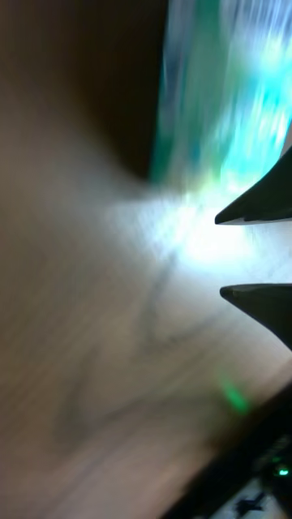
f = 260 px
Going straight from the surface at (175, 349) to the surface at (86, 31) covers 18 centimetres.
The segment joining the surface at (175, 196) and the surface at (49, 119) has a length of 7 centimetres.
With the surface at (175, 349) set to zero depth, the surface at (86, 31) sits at -8 centimetres.
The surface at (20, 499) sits 20 centimetres from the camera.
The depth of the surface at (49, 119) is 11 centimetres.
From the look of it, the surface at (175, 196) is 14 centimetres from the camera.
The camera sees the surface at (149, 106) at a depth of 12 centimetres.
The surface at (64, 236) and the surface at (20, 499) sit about 22 centimetres from each other.
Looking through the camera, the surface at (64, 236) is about 13 centimetres away.
